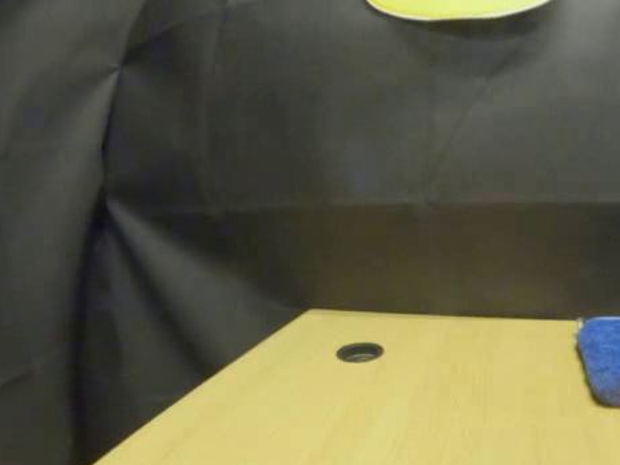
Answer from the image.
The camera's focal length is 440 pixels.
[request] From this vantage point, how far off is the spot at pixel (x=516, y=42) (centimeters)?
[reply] It's roughly 51.0 centimeters from the lens.
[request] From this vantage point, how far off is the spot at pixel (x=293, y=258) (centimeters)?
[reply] It's roughly 69.1 centimeters from the lens.
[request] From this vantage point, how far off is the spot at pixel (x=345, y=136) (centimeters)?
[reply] It's roughly 61.9 centimeters from the lens.
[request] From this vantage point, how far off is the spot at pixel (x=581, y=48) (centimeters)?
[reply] It's roughly 47.0 centimeters from the lens.
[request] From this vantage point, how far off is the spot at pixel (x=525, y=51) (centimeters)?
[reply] It's roughly 50.6 centimeters from the lens.
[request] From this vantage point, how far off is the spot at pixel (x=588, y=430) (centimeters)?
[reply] It's roughly 25.9 centimeters from the lens.
